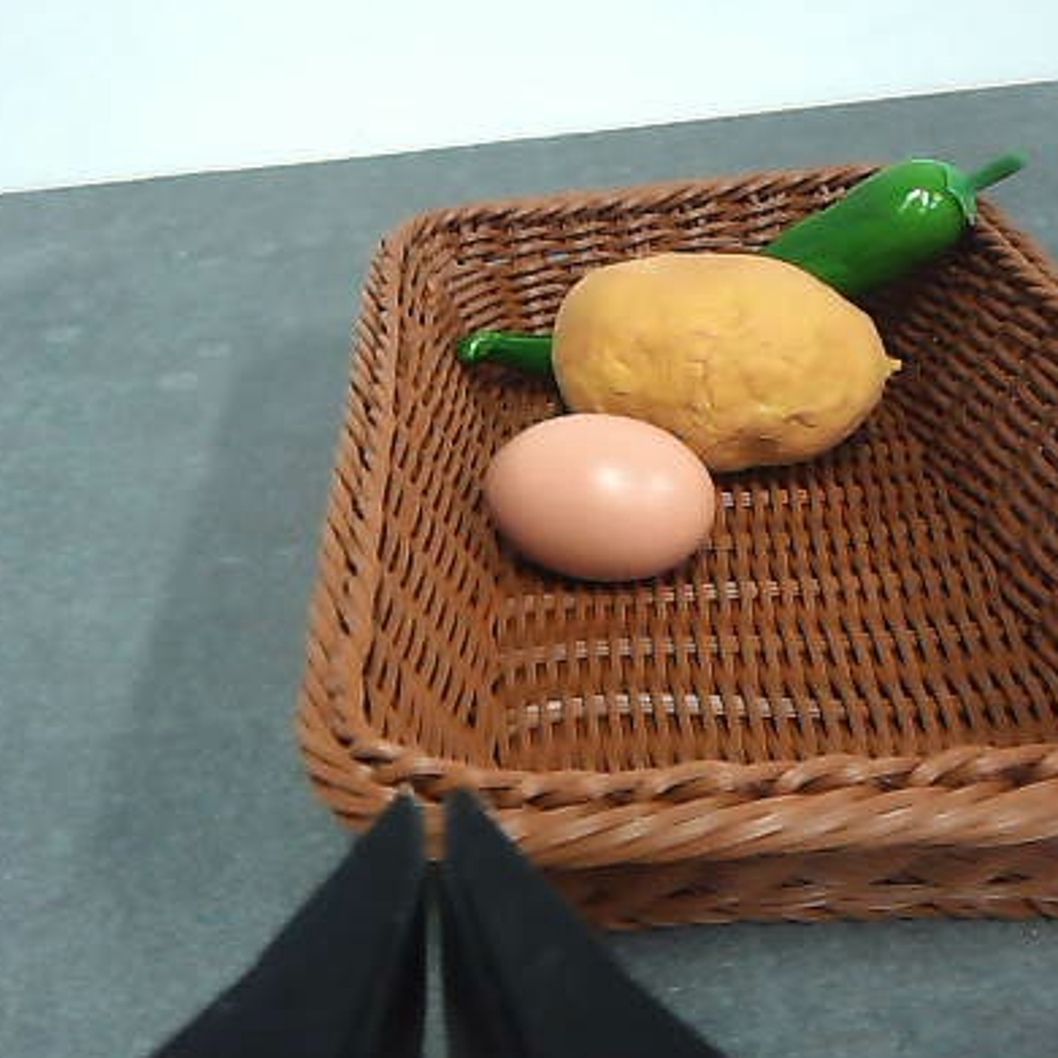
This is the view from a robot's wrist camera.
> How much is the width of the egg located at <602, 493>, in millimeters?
Around 58mm, I'd say.
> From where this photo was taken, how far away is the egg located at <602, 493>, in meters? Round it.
Looks like 0.30m.
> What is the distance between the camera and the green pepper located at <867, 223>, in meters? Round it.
I'd estimate 0.37m.
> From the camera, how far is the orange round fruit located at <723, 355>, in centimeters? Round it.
It's 33cm away.
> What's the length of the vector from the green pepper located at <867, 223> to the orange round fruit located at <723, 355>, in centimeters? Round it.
9cm or so.
